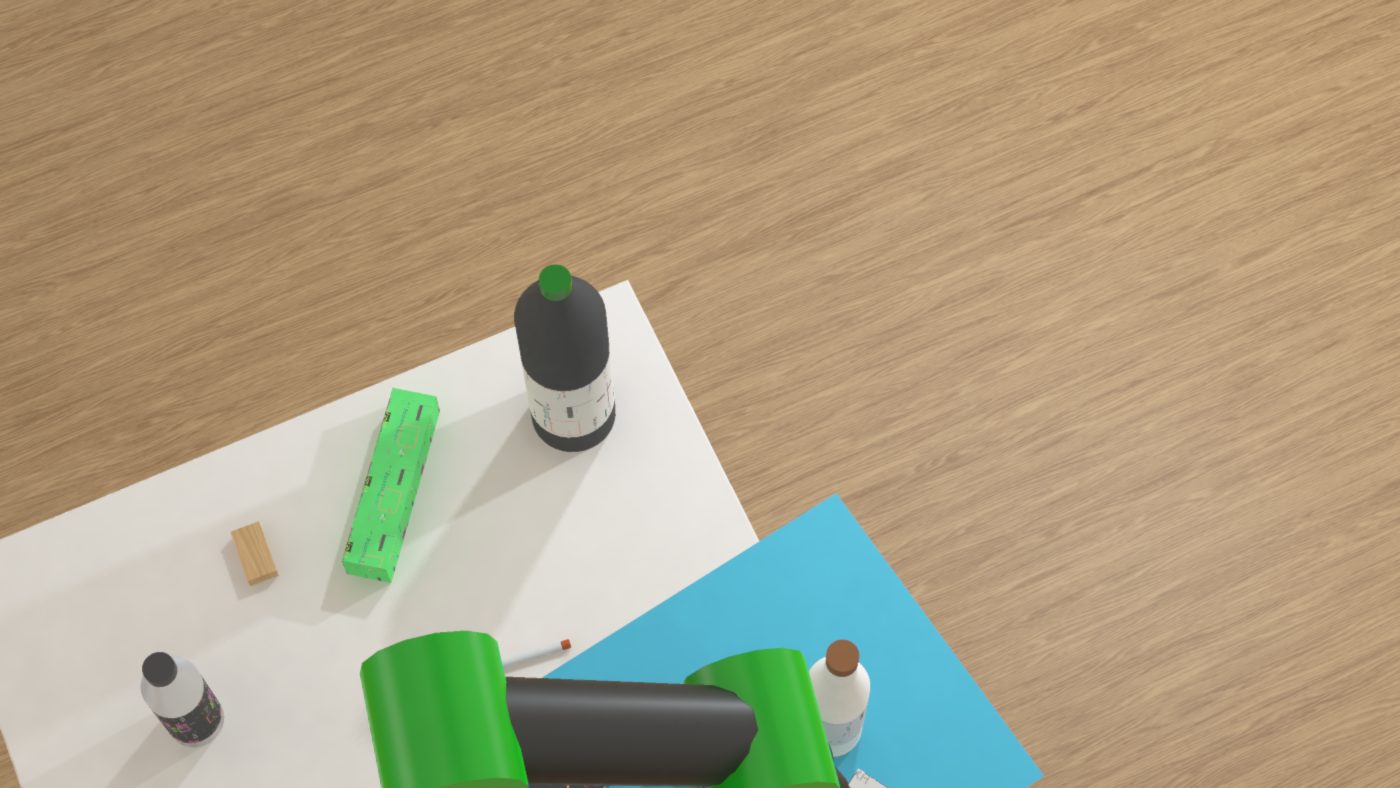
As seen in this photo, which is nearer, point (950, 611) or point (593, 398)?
point (593, 398)

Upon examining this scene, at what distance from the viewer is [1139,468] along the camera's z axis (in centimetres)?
314.6

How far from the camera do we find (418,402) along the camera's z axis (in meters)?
2.42

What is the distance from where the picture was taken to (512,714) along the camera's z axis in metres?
1.52

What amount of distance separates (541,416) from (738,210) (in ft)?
3.25

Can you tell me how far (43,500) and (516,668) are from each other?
3.464ft

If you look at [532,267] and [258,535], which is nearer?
[258,535]

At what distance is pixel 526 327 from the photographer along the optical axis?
2225mm

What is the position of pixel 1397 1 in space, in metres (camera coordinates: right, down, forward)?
(1.015, -0.571, 3.440)

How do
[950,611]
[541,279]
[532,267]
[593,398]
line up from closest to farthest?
1. [541,279]
2. [593,398]
3. [950,611]
4. [532,267]

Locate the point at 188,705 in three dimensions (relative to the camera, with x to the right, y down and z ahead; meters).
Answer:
(-0.478, 0.291, 2.211)

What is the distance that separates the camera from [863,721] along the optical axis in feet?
7.43

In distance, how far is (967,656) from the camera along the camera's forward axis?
304.2 centimetres

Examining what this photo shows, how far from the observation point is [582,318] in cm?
221.3

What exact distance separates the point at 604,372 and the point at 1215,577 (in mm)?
1115

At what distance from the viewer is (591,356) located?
7.392ft

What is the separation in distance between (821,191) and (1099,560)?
65.3 centimetres

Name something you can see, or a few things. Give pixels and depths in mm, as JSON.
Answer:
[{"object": "bottle", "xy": [181, 699], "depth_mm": 2201}]
